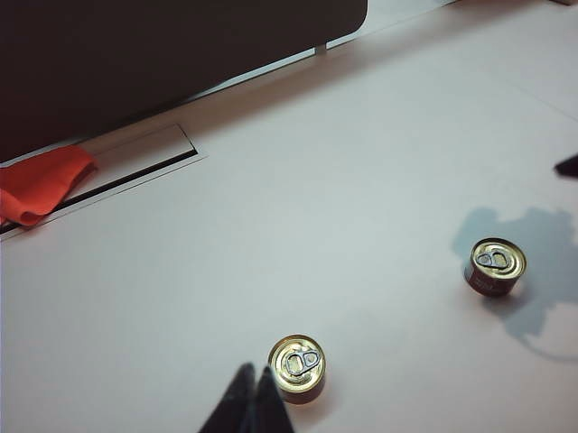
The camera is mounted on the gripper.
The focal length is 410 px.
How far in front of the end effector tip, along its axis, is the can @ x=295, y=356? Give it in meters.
0.188 m
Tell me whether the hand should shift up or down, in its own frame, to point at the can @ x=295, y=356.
down
